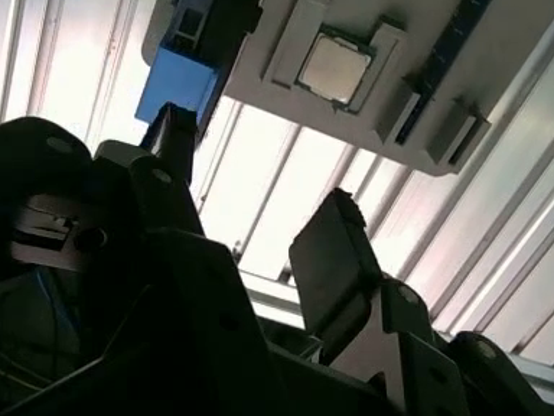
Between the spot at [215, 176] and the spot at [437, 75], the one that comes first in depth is the spot at [437, 75].
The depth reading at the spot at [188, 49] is 18.2 cm.
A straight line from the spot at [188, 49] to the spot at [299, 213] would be 22.8 cm long.
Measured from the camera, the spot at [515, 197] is 40.0 cm away.
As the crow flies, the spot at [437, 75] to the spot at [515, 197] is 12.4 cm.
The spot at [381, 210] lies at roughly 40.1 cm from the camera.
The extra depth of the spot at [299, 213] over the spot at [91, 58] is 6.3 cm.
